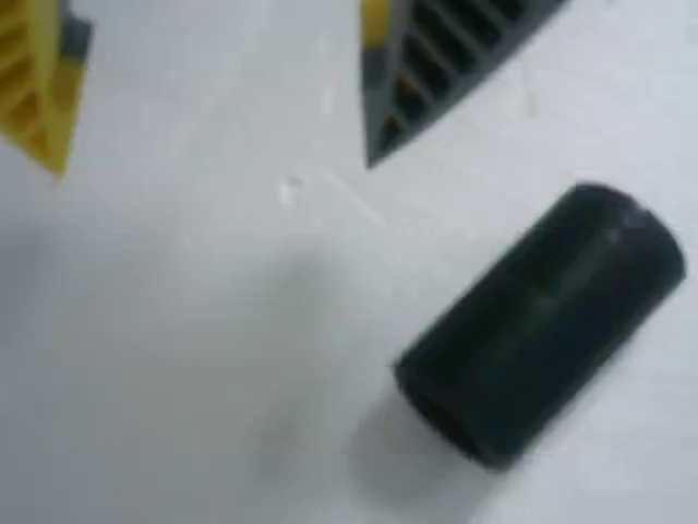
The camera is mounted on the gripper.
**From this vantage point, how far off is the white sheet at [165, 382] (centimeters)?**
about 17.9 centimeters

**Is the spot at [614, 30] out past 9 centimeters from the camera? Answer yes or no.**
yes

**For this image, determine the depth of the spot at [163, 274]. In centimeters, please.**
about 17.0 centimeters

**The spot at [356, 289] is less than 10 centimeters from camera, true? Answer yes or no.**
no

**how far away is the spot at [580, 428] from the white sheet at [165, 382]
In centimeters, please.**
about 14.7 centimeters

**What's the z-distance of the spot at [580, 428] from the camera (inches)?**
about 6.7 inches

